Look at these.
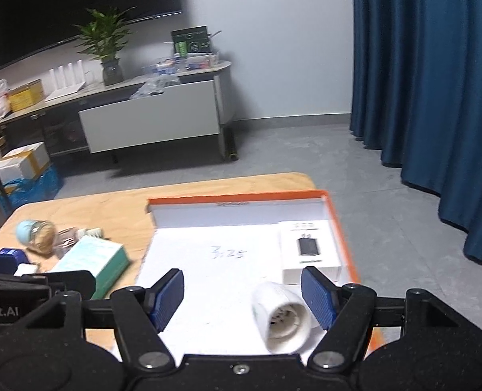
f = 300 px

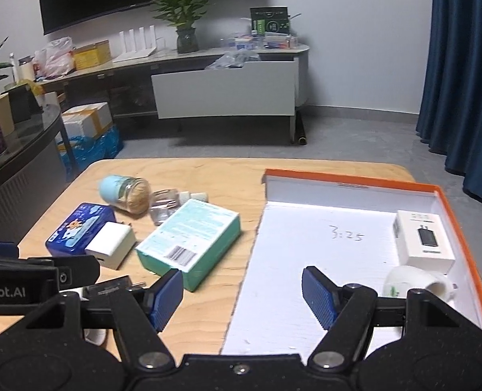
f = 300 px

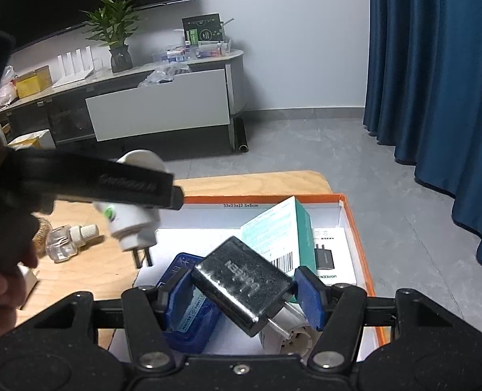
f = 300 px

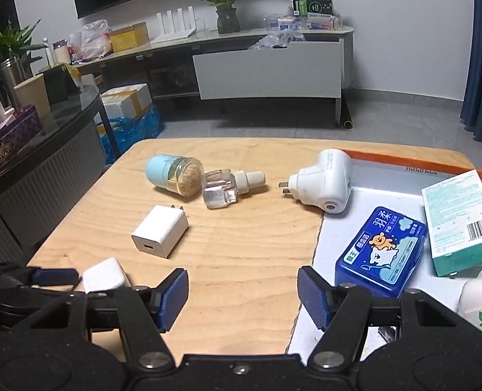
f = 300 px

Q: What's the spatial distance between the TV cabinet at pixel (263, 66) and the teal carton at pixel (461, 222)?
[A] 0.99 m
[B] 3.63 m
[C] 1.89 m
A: A
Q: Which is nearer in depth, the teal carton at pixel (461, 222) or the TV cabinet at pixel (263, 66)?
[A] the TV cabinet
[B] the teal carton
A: B
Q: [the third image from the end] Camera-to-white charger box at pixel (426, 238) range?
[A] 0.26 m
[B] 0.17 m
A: A
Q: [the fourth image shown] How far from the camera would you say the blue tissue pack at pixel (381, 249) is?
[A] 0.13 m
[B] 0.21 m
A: B
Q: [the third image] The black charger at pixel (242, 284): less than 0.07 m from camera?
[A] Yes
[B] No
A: B
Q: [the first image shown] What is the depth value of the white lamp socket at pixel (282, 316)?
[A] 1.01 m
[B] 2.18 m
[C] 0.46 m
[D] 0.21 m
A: D
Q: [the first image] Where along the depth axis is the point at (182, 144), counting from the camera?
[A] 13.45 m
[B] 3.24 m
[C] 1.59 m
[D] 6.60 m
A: C
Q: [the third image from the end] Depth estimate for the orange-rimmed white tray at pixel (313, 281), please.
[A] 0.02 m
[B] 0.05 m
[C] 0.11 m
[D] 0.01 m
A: C
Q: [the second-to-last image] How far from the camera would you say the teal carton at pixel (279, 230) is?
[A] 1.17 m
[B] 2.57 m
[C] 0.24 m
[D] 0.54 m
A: C
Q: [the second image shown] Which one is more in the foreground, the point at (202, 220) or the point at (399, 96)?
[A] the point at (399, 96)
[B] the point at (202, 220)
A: B
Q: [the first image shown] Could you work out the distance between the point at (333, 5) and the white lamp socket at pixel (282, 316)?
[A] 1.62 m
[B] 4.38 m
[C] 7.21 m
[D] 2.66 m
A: A
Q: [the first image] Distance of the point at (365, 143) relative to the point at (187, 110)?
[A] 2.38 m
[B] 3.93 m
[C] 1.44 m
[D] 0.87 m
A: D
